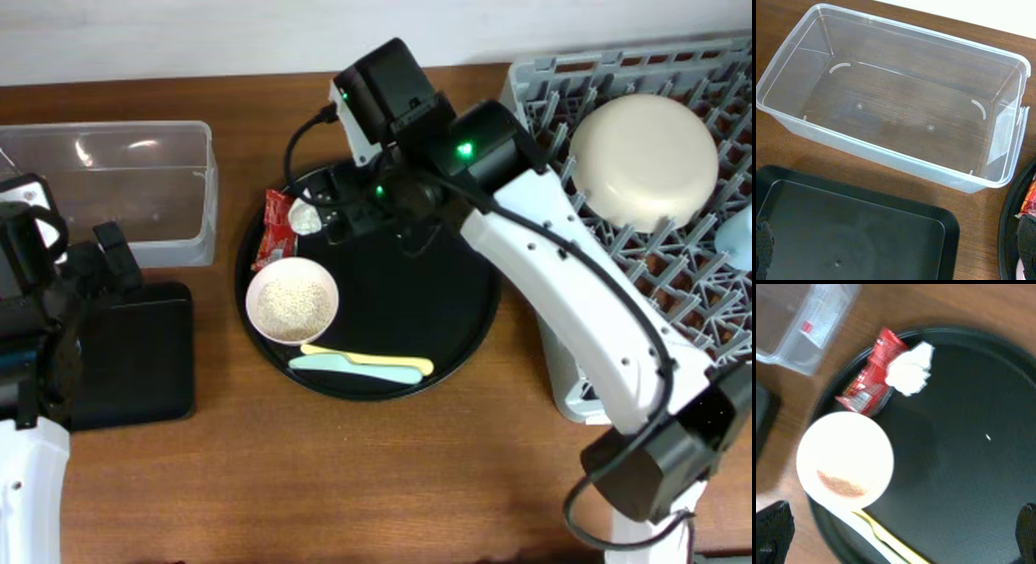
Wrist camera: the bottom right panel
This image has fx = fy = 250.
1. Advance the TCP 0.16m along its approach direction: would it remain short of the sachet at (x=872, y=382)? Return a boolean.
true
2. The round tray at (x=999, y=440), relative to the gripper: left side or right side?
right
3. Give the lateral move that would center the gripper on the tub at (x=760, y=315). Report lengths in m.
left 0.234m
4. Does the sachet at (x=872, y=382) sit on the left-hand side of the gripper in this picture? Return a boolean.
true
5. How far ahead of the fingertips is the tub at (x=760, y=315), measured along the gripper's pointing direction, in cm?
36.2cm
